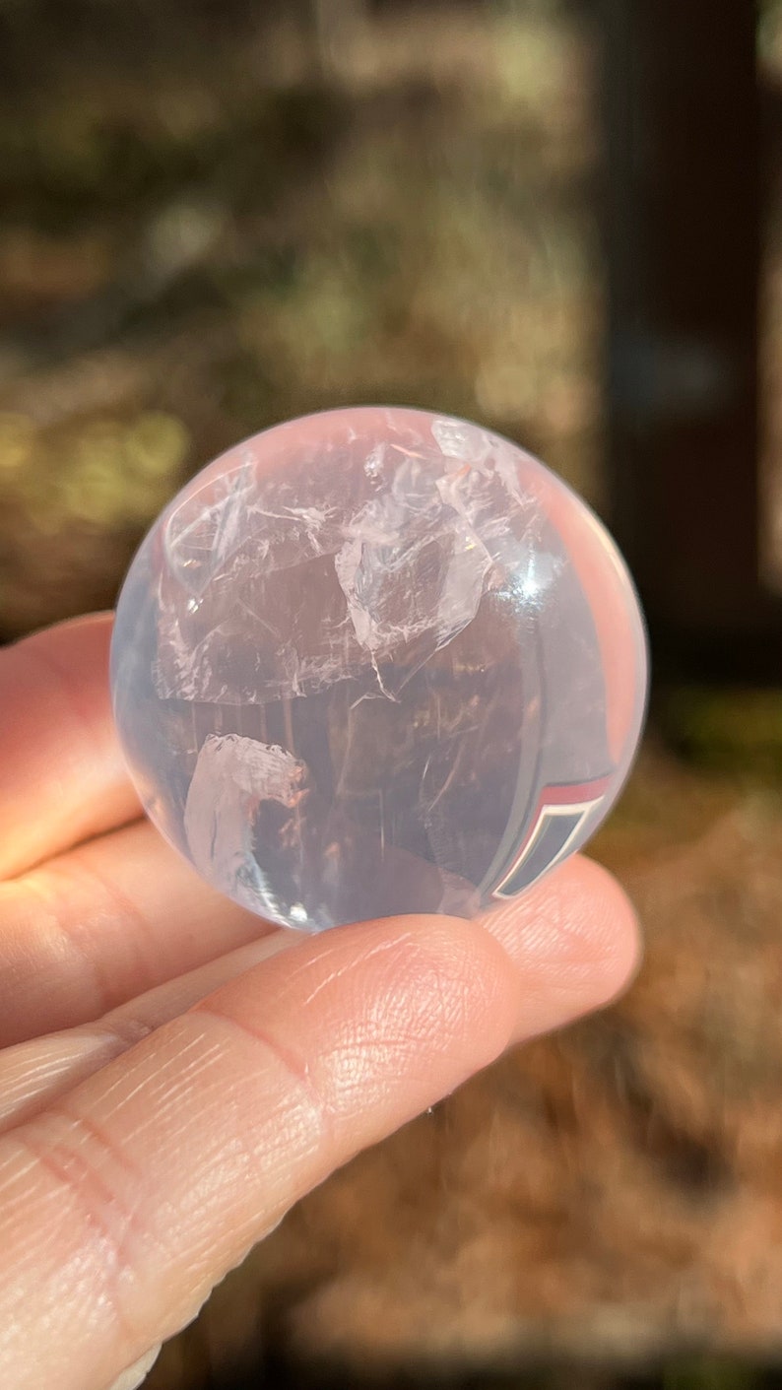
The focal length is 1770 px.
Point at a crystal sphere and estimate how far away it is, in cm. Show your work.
Location: (378, 670)
Edges: (115, 703), (640, 632)
Apparent span = √((640 - 115)² + (703 - 632)²) = 530 px
True span ≈ 4.2 cm
Depth = focal length · true span / apparent span = 1770 · 4.2 / 530 = 14.0 cm
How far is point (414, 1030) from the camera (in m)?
0.135
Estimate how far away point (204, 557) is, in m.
0.142
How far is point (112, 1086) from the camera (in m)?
0.130
